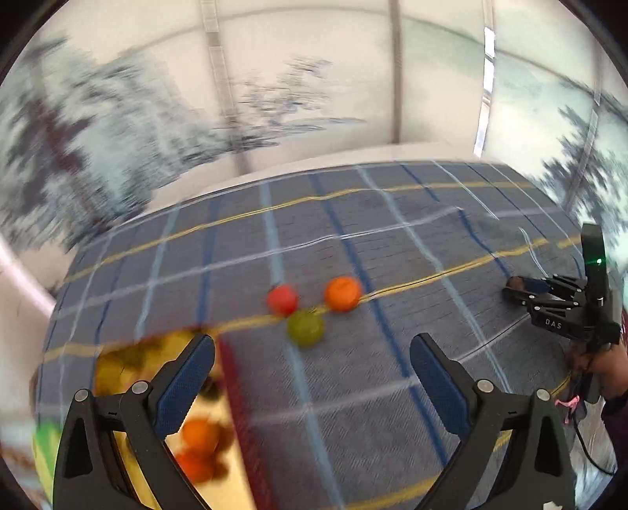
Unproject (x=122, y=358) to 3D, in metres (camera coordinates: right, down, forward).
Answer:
(-0.227, 0.111, 0.207)

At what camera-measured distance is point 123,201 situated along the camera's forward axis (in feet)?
1.730

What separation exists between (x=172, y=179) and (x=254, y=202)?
33.5 centimetres

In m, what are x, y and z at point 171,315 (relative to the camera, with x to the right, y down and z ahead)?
(-0.190, 0.066, 0.281)

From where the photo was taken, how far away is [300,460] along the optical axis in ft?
0.534

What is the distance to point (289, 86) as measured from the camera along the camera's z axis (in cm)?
50.3

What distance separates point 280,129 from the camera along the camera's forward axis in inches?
23.09

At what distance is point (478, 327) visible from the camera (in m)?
0.226

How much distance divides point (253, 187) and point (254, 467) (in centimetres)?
47.6

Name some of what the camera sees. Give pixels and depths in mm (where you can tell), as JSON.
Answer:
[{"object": "green packet", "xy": [41, 451]}, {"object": "red fruit", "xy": [282, 300], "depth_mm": 254}, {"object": "green fruit", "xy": [305, 328], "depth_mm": 225}, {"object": "orange fruit", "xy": [342, 293], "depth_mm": 250}]

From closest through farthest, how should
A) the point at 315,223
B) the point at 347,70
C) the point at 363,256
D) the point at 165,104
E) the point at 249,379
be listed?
the point at 249,379 → the point at 363,256 → the point at 315,223 → the point at 165,104 → the point at 347,70

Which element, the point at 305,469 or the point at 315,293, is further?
the point at 315,293

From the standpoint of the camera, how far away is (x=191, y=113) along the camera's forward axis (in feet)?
1.538

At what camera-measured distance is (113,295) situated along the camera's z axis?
0.313m

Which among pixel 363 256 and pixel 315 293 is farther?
pixel 363 256

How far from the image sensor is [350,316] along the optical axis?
260 millimetres

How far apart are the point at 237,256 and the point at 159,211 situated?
30.7 cm

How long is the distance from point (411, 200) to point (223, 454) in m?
0.449
